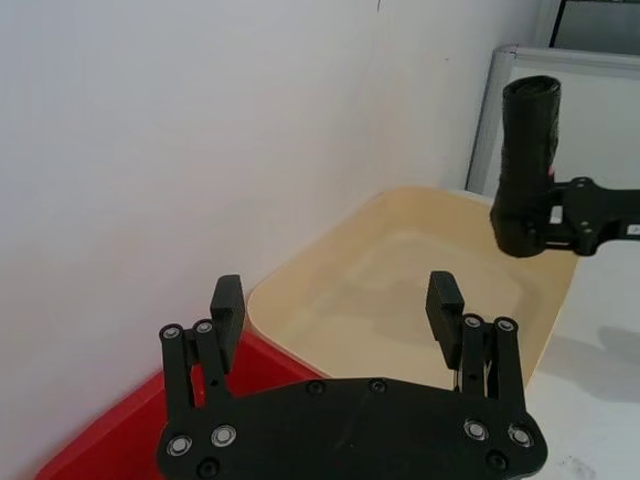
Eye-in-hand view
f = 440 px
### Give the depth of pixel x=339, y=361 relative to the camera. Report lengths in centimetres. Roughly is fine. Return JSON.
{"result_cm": 44}

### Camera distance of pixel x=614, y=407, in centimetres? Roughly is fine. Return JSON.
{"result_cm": 40}

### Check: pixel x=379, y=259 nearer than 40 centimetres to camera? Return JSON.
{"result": false}

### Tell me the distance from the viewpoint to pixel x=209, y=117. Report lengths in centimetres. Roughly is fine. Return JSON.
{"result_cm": 32}

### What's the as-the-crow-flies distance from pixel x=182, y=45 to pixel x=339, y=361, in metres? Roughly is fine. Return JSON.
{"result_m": 0.32}

